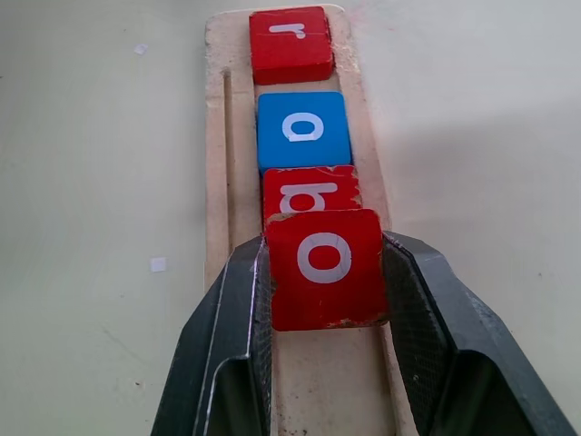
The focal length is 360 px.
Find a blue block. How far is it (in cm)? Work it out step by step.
Position in the image: (303, 131)
Endpoints: (258, 134), (347, 124)
Size in the image = √((347 − 258)² + (134 − 124)²) = 90 px
Physical size ≈ 3.2 cm
Distance from the camera = focal length × physical size / size in the image = 360 × 3.2 / 90 = 12.8 cm
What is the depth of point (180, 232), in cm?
12.4
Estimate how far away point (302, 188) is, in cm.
11.6
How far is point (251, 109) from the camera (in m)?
0.14
